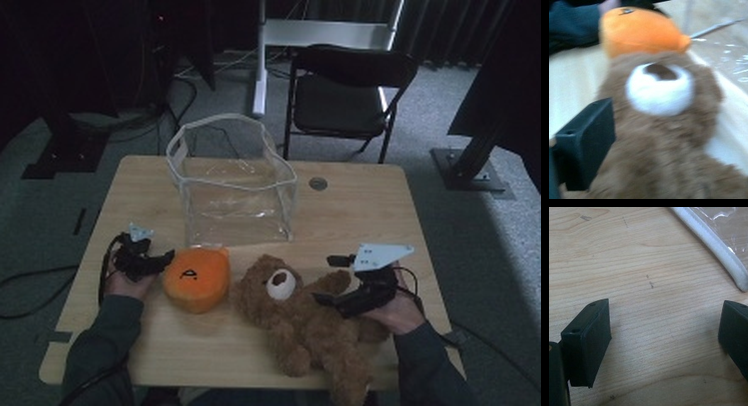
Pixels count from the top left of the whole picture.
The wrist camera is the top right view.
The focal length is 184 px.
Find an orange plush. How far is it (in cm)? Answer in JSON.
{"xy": [640, 29], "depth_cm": 26.7}
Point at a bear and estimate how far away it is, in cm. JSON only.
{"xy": [655, 168], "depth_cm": 13.6}
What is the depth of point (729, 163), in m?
0.226
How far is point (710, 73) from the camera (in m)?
0.232
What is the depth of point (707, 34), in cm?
43.3
